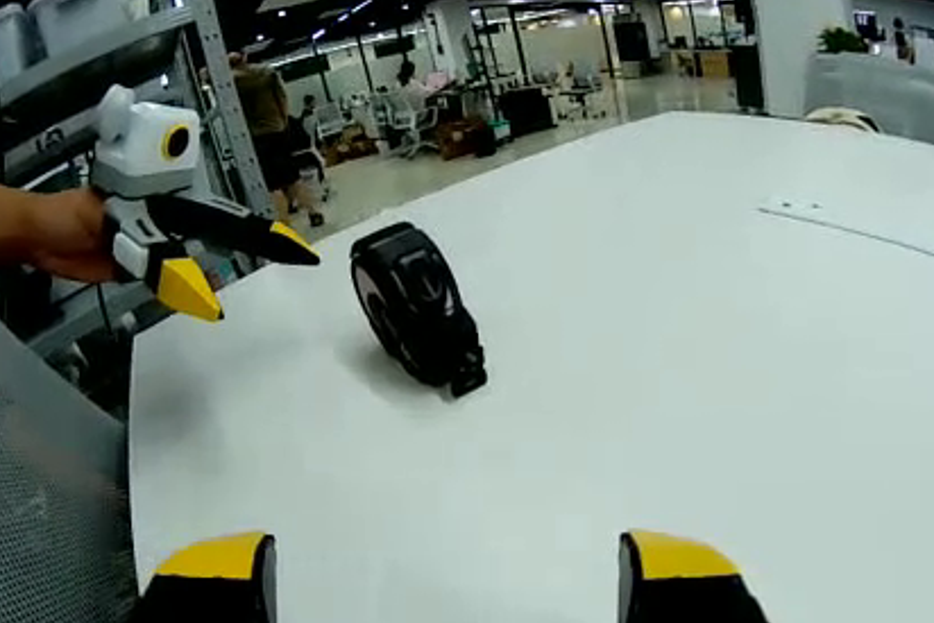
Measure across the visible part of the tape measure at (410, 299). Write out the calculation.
Actual size ≈ 10.6 cm
Opposite edges: (380, 232), (455, 395)
Size in the image = √((455 - 380)² + (395 - 232)²) = 179 px
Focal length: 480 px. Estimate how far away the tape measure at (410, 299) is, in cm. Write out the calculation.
Depth = focal length × actual size / size in the image = 480 × 10.6 / 179 = 28.4 cm
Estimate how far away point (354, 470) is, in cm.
23.8
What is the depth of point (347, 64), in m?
5.231
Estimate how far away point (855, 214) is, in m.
0.346
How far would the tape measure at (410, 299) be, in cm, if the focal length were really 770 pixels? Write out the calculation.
Depth = focal length × actual size / size in the image = 770 × 10.6 / 179 = 45.6 cm
